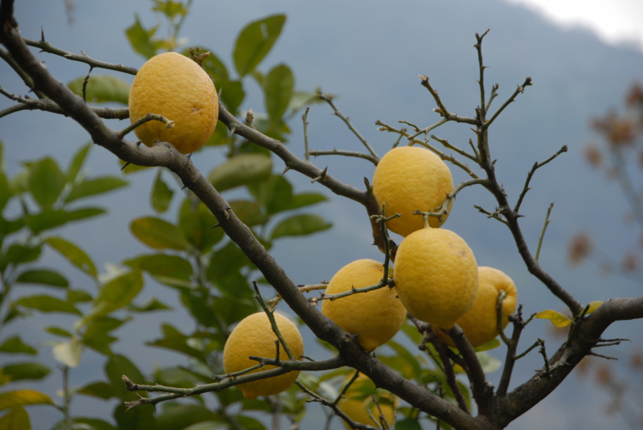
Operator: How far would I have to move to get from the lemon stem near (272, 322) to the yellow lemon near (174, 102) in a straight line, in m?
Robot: Roughly 0.200 meters in a straight line.
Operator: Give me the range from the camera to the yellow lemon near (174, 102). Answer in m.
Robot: Roughly 0.536 meters.
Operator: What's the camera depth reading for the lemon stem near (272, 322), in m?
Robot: Looks like 0.557 meters.
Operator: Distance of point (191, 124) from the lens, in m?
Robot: The depth is 0.538 meters.
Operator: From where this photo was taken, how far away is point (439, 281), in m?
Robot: Point (439, 281) sits about 0.551 meters away.
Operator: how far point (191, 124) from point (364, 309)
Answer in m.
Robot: Around 0.225 meters, point to point.
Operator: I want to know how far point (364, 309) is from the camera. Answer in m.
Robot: Around 0.601 meters.
